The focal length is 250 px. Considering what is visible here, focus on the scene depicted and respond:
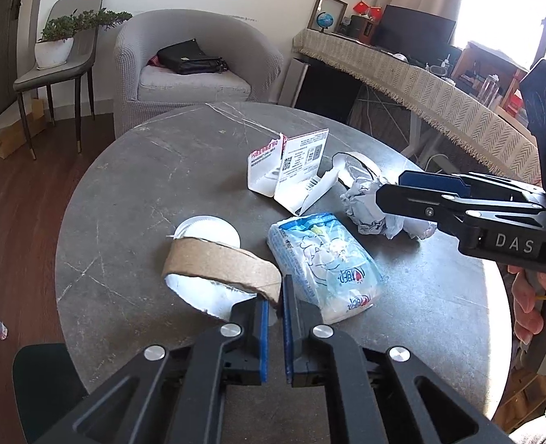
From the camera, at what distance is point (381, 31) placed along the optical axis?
4.046ft

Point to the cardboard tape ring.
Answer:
(223, 264)

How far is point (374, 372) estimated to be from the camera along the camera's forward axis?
2.47 inches

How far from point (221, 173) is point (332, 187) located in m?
0.110

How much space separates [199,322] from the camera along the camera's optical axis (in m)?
0.119

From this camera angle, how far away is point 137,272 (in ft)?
0.421

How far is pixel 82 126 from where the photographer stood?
1.086 m

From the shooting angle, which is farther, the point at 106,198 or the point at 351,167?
the point at 351,167

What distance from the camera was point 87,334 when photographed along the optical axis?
3.65 inches

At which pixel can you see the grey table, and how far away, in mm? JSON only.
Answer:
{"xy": [122, 201], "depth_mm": 160}

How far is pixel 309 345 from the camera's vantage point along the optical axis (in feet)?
0.245

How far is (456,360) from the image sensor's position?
0.431 feet

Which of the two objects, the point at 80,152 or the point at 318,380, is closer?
the point at 318,380

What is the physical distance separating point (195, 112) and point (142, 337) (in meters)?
0.276

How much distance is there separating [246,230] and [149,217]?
0.070 metres

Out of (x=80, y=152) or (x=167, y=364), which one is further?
(x=80, y=152)

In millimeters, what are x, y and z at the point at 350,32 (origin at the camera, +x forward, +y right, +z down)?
(1297, 534, -1302)

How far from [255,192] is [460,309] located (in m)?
0.216

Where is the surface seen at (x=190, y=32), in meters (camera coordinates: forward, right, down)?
(1.022, -0.453, -1.031)
